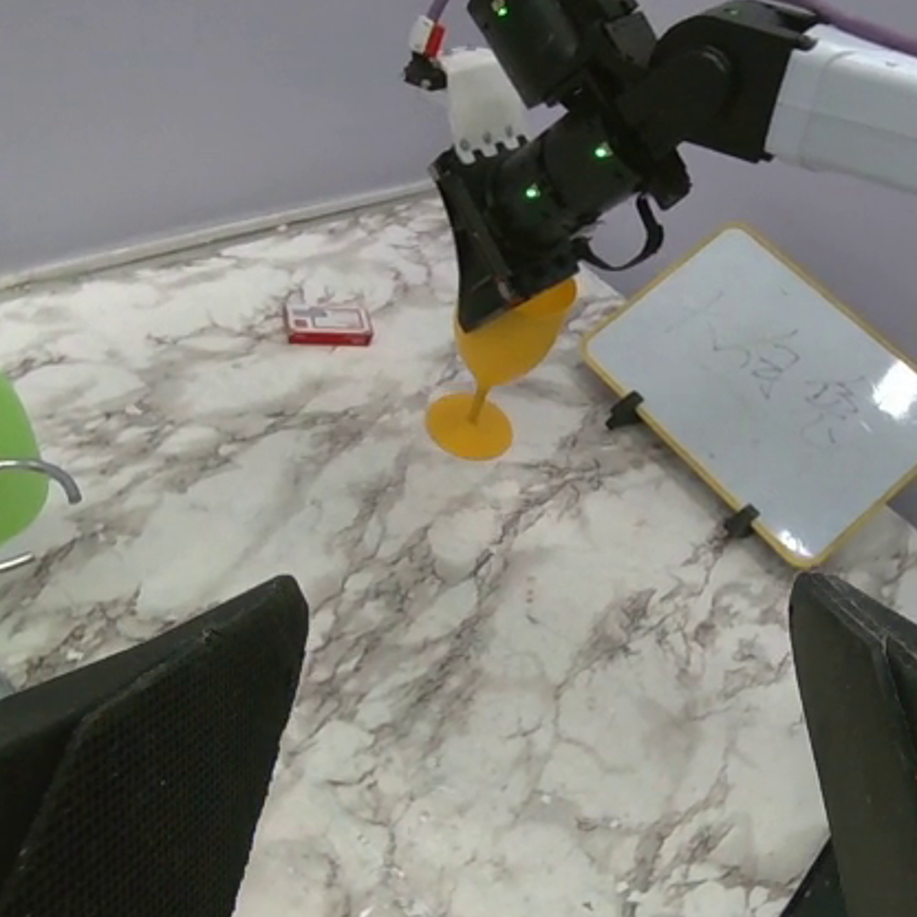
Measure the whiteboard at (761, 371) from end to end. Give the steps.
Physical size ~ 29.3 cm
Endpoints: (664, 274), (887, 496)
Size in pixels = sqrt((887 - 664)**2 + (496 - 274)**2) = 315 px
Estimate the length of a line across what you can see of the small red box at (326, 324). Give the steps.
Physical size ~ 7.1 cm
Endpoints: (286, 320), (371, 329)
Size in pixels = sqrt((371 - 286)**2 + (329 - 320)**2) = 85 px
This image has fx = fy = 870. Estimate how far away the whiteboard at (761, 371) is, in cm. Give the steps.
Depth = focal length * physical size / size in pixels = 870 * 29.3 / 315 = 80.9 cm
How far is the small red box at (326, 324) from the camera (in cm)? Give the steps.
Depth = focal length * physical size / size in pixels = 870 * 7.1 / 85 = 72.7 cm
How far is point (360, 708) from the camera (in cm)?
53.0
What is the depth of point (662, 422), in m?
0.771
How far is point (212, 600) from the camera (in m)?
0.545
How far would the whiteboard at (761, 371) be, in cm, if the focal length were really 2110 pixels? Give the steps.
Depth = focal length * physical size / size in pixels = 2110 * 29.3 / 315 = 196.3 cm
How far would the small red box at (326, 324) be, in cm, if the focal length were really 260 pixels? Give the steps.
Depth = focal length * physical size / size in pixels = 260 * 7.1 / 85 = 21.7 cm
